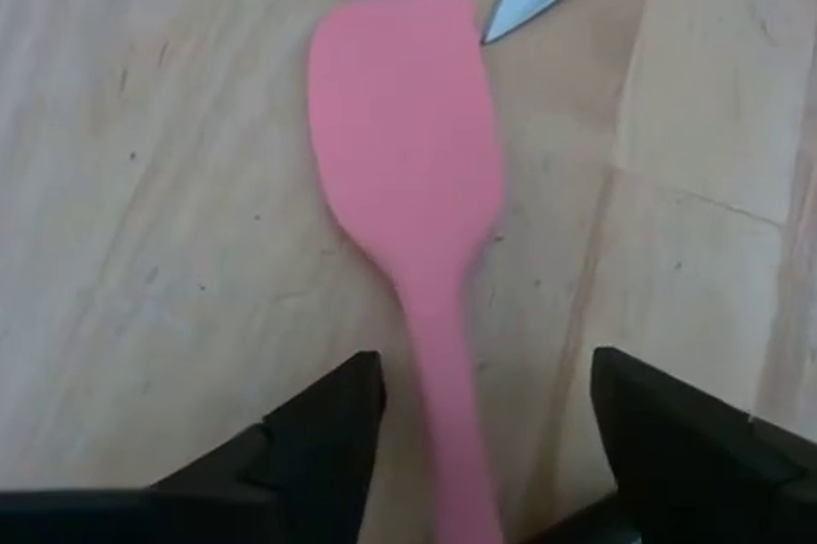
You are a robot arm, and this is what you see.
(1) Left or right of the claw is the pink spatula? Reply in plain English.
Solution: To reach the pink spatula, the hand has to go left.
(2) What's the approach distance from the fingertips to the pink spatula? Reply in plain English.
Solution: The gripper's remaining advance to be level with the pink spatula is 0.5 in.
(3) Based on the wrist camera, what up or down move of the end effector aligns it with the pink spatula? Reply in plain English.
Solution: Seen from the wrist camera, the pink spatula sits off the gripper axis vertically, at 1.8 in up.
